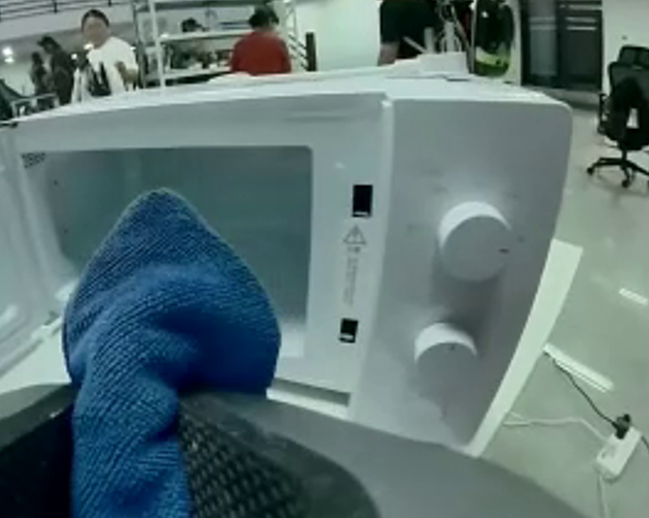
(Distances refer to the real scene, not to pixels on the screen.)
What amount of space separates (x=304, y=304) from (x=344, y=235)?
5.72 inches

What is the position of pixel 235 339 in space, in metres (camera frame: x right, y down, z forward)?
(-0.024, 0.024, 0.107)

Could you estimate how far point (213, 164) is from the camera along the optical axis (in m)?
0.524

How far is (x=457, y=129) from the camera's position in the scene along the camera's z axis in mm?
197

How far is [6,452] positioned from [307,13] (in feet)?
18.154

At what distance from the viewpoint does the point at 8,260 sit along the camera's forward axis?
279mm

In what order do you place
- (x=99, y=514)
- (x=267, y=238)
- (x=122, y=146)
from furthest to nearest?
(x=267, y=238)
(x=122, y=146)
(x=99, y=514)

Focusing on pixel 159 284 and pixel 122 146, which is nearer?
pixel 159 284

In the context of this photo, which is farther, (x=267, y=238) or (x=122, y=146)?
(x=267, y=238)

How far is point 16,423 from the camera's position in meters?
0.061

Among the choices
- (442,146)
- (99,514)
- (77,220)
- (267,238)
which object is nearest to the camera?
(99,514)

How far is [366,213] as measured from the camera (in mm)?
259

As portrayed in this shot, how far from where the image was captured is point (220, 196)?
1.796ft

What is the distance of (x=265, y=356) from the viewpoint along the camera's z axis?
0.373ft

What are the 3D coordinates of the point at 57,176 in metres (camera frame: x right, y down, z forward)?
(-0.300, -0.094, 0.346)

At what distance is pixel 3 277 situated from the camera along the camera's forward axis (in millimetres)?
277

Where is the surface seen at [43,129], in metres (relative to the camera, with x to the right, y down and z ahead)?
(-0.238, -0.115, 0.248)

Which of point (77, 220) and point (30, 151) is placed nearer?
point (30, 151)

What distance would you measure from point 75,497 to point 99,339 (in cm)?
4.6

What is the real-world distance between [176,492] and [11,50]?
16.125ft

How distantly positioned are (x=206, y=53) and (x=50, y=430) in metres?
4.156

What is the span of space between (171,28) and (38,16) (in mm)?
1740

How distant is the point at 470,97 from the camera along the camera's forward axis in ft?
0.627
